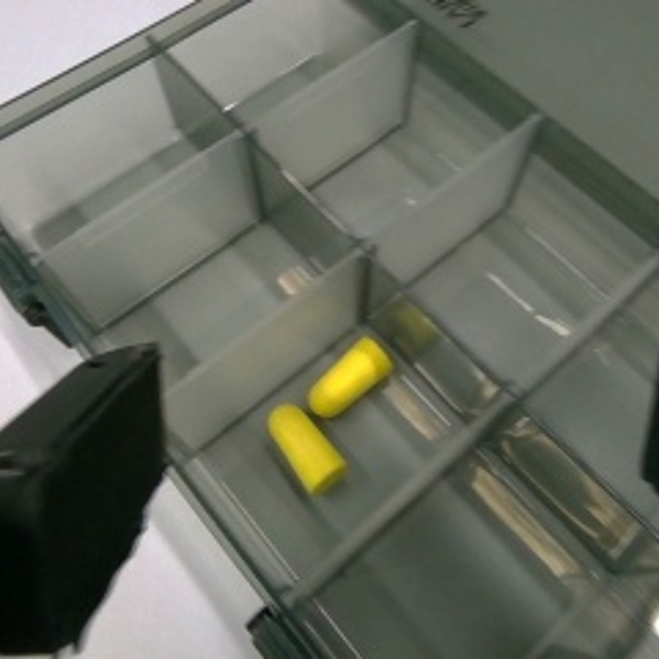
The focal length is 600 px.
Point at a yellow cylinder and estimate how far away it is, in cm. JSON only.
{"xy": [314, 459], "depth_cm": 15.1}
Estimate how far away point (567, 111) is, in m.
0.212
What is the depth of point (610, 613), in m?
0.148
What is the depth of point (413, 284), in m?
0.185
